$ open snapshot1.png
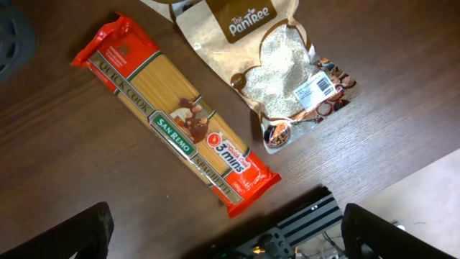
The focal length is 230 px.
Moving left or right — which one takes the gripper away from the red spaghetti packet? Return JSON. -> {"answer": "right"}
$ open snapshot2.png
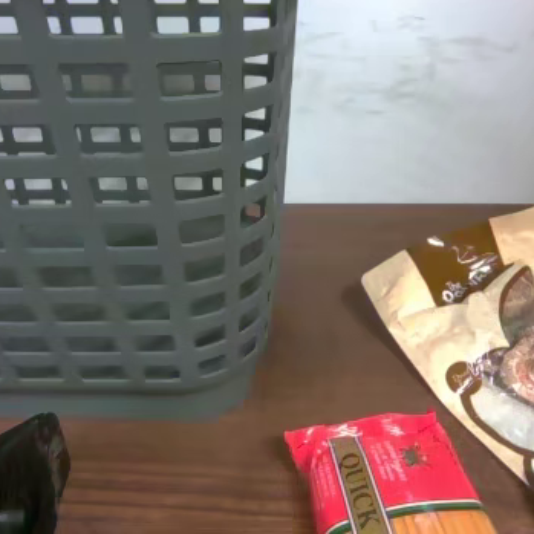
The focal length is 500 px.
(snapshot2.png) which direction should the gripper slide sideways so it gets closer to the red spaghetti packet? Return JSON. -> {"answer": "right"}
